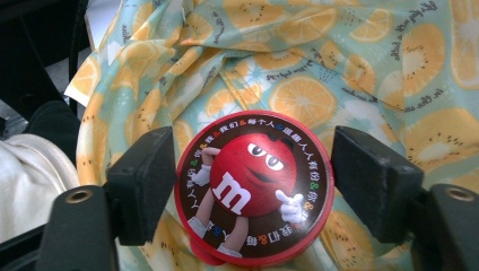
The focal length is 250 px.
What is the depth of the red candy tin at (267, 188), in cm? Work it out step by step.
Actual span ≈ 5.4 cm
Edges: (175, 188), (333, 188)
Span in pixels = 333 − 175 = 158 px
Depth = focal length × actual span ÷ span in pixels = 250 × 5.4 ÷ 158 = 8.5 cm
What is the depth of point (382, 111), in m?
0.18
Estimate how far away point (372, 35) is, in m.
0.17
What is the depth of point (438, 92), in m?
0.13
